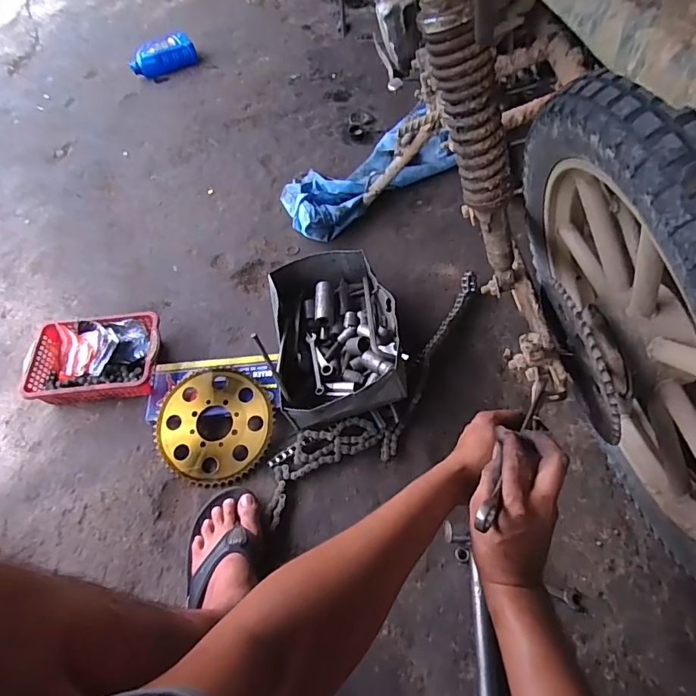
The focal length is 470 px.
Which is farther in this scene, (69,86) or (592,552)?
(69,86)

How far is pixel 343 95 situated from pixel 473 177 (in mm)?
1140

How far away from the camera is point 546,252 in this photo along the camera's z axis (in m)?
0.741

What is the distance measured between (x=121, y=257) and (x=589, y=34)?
1027mm

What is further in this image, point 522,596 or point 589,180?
point 589,180

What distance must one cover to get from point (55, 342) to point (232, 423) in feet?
1.272

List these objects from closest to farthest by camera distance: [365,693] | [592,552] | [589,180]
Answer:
[589,180], [365,693], [592,552]

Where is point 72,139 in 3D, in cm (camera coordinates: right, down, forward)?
(-78.2, -59.3, 132.2)

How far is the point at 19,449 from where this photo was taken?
2.713 ft

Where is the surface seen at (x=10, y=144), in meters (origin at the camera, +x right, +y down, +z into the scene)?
(-0.918, -0.554, 1.267)

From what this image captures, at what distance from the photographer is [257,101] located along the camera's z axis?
1405mm

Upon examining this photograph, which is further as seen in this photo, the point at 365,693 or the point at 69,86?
the point at 69,86

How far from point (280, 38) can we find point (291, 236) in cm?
97.6

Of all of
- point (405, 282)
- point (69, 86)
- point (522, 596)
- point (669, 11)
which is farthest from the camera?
point (69, 86)

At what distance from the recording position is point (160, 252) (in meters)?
1.071

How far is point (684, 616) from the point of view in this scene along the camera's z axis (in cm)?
64.3

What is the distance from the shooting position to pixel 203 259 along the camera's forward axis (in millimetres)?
1059

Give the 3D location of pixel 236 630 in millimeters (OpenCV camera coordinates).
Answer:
(-76, 193, 318)

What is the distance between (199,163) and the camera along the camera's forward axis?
4.173 feet

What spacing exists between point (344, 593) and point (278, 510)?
39.8 centimetres

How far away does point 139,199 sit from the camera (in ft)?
3.883

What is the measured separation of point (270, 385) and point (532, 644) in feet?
1.848

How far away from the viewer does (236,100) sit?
1.414 meters
